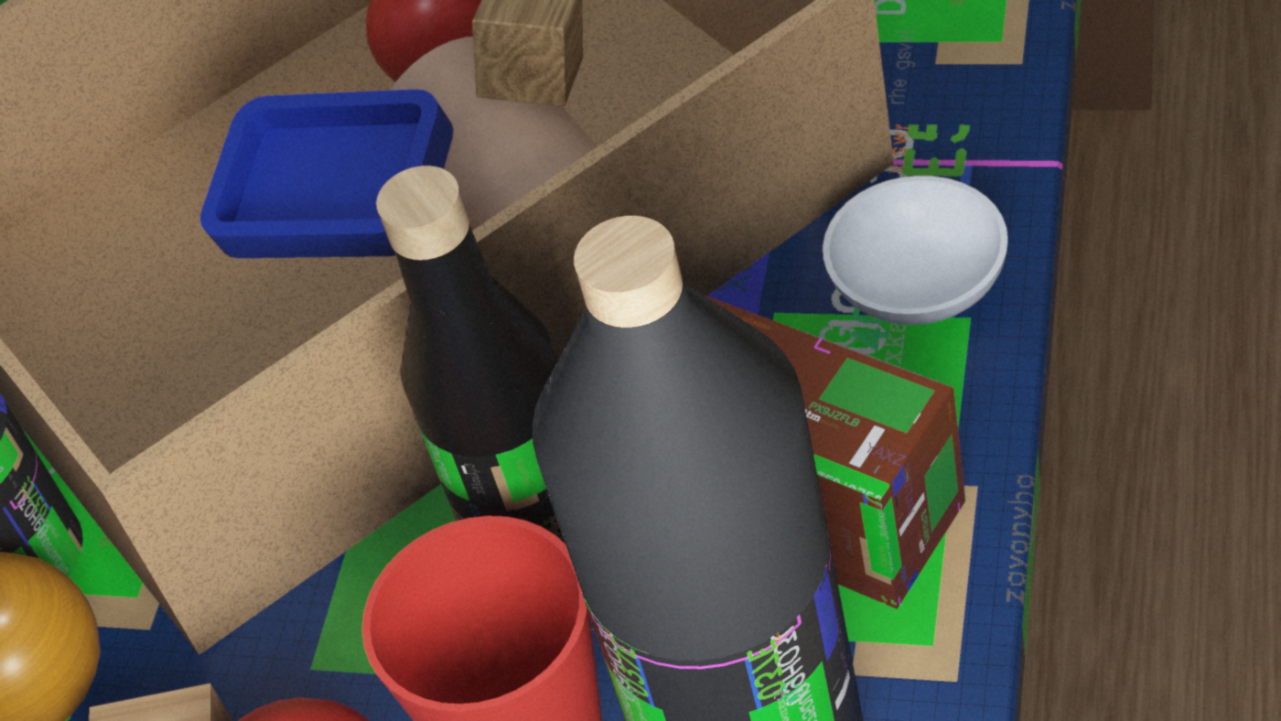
Can you estimate how far the bowl seen at <915, 249> is from the tray seen at <318, 171>?
(A) 16.4 cm
(B) 27.8 cm
(C) 47.1 cm
(D) 9.6 cm

(B) 27.8 cm

Point <787, 339> is how far from the bottle seen at <691, 498>?
(A) 25.1 cm
(B) 48.2 cm

(A) 25.1 cm

depth from camera for the tray seen at <318, 171>
(A) 106.1 cm
(B) 191.8 cm

(A) 106.1 cm

Ranking the bowl seen at <915, 249> and point <222, 403> by distance from the camera, which comes out farther?
(A) point <222, 403>
(B) the bowl seen at <915, 249>

(B) the bowl seen at <915, 249>

depth of the block seen at <527, 49>
(A) 442.2 cm
(B) 167.8 cm
(C) 103.4 cm
(D) 272.4 cm

(C) 103.4 cm

